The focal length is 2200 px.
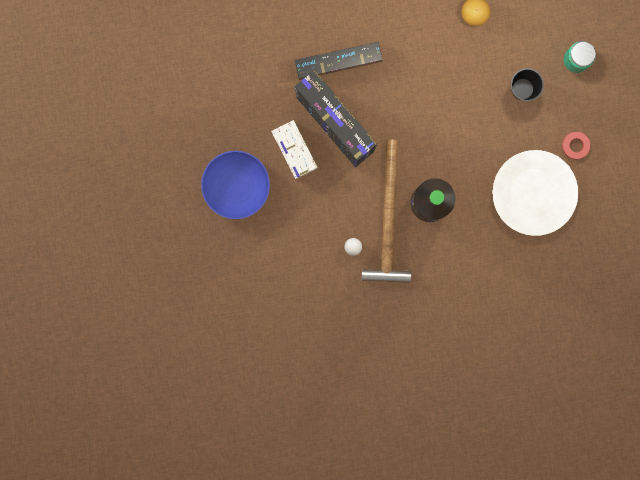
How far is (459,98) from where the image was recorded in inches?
195.01

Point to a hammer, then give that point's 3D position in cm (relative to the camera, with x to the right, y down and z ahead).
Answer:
(388,225), at (15.4, -3.2, 492.2)

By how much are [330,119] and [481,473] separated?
89.4 cm

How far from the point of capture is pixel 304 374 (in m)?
4.94

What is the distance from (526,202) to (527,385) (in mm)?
412

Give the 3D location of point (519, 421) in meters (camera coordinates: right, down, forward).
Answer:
(0.449, 0.408, 4.939)

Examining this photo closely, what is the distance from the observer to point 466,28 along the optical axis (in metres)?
4.96

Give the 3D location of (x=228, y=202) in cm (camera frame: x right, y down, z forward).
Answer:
(-20.6, -8.4, 494.5)

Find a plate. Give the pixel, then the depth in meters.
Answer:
(535, 192), 4.945 meters

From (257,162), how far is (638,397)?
1.01m

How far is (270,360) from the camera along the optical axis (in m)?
4.94

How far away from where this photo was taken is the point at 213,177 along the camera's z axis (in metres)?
4.94

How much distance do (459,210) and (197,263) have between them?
0.60m

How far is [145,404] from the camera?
4940 mm

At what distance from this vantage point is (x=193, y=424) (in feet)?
16.20

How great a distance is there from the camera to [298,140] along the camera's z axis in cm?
490.4
